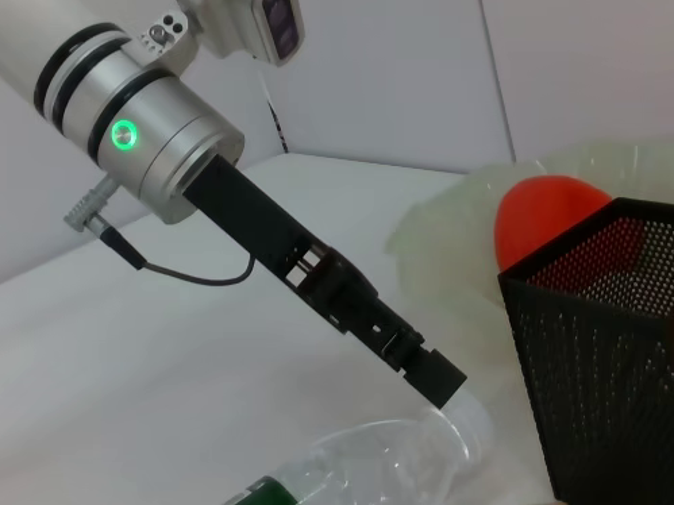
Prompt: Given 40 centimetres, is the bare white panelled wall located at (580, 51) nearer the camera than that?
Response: nope

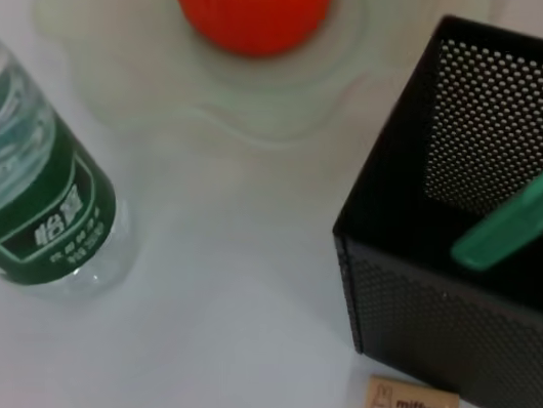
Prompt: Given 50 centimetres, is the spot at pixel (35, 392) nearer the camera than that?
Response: yep

